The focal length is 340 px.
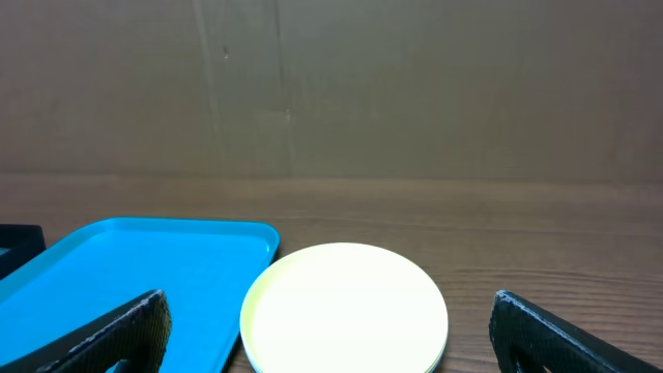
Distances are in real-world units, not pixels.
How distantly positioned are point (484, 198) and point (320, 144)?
297 millimetres

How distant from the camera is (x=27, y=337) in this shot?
322 millimetres

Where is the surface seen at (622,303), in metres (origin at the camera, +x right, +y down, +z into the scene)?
(0.293, 0.118, 0.332)

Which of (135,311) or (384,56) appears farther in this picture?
(384,56)

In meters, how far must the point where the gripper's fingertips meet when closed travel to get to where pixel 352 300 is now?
0.254

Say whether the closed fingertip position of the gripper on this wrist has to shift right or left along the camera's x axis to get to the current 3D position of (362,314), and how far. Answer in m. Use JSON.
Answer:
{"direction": "right", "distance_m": 0.032}

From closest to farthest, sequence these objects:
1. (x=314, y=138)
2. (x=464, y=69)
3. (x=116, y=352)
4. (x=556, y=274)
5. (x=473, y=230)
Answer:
1. (x=116, y=352)
2. (x=556, y=274)
3. (x=473, y=230)
4. (x=464, y=69)
5. (x=314, y=138)

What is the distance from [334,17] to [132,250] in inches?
18.01

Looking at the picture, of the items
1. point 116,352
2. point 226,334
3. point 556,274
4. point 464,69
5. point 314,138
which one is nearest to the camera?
point 116,352

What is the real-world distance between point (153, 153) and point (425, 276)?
60.3cm

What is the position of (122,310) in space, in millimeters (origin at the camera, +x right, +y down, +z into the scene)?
(-47, 29, 76)

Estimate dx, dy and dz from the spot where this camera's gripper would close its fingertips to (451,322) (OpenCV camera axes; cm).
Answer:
(11.7, 9.7, 22.5)

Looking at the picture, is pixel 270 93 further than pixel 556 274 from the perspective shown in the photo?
Yes

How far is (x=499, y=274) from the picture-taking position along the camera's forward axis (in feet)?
1.240

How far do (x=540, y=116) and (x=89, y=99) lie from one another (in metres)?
0.837

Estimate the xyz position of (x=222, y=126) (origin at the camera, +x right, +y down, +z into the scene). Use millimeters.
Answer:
(-204, -112, 644)

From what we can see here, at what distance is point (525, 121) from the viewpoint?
55.6 centimetres

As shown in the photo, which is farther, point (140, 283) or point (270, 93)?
point (270, 93)

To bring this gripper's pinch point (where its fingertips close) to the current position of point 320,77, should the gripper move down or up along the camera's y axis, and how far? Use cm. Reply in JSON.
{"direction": "up", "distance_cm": 22.1}

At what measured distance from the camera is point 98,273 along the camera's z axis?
0.408 meters

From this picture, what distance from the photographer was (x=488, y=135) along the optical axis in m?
0.575

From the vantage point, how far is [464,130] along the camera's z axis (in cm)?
57.7

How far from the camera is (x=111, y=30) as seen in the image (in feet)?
1.973

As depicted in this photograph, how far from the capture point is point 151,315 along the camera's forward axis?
0.085 metres

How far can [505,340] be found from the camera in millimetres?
87

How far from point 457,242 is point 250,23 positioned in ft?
1.552

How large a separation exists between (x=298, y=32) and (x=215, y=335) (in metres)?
0.464
